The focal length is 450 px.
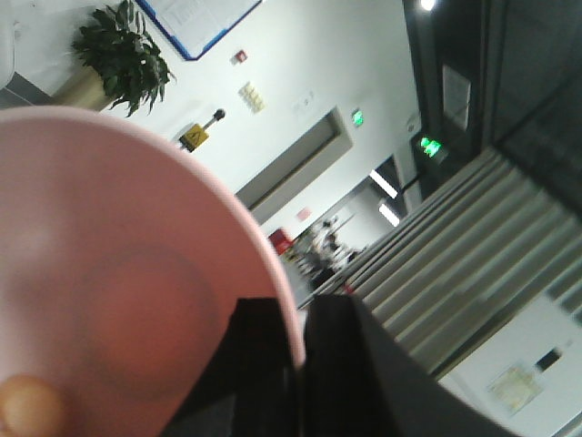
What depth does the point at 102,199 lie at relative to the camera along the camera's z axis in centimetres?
14.1

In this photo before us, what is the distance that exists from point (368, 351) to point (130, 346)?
10.5 cm

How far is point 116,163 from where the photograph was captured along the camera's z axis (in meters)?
0.13

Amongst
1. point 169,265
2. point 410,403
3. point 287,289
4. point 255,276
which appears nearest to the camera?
point 410,403

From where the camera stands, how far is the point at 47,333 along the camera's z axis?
15.8cm

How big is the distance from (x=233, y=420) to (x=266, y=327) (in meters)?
0.03

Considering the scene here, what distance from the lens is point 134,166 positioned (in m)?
0.13

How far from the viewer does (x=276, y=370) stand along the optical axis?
3.58 inches

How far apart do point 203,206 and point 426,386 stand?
79 millimetres

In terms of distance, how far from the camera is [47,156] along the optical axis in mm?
124

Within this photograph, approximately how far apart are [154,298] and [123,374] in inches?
1.16

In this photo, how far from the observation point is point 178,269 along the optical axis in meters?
0.16

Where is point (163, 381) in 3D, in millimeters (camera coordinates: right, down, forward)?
(-45, 62, 161)

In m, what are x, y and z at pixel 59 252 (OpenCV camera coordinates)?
(-0.078, 0.015, 0.154)

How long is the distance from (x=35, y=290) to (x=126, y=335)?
1.34 inches

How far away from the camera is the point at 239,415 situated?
80mm

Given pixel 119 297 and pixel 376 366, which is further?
pixel 119 297

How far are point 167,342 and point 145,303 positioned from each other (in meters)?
0.02

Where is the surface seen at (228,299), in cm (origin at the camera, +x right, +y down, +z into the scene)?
(-2.0, 3.0, 15.0)

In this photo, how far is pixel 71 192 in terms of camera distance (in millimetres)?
139

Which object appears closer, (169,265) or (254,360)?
(254,360)

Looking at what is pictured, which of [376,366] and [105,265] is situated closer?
[376,366]

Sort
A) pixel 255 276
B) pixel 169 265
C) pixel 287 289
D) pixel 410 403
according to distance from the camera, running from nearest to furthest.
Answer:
pixel 410 403
pixel 287 289
pixel 255 276
pixel 169 265
